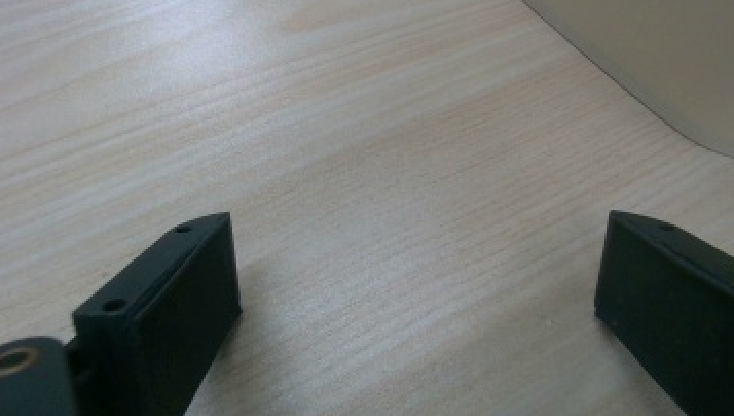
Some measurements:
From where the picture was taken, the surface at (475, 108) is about 130 mm away.
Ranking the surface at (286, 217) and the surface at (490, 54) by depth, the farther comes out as the surface at (490, 54).
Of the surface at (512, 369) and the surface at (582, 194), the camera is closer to the surface at (512, 369).
